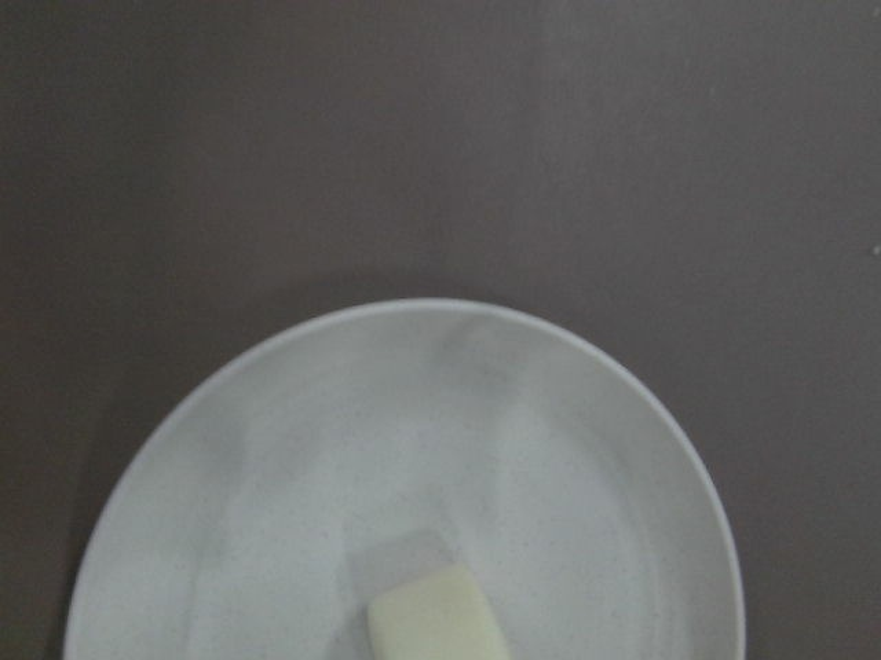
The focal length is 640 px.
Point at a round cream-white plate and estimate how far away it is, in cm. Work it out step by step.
Location: (387, 443)
Edges: (121, 479), (709, 479)
Size in the image = 709 - 121 = 588 px
Actual size ≈ 19.9 cm
Depth = focal length × actual size / size in the image = 640 × 19.9 / 588 = 21.7 cm
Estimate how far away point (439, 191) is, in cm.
24.4
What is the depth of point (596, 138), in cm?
25.6
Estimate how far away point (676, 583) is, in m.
0.232
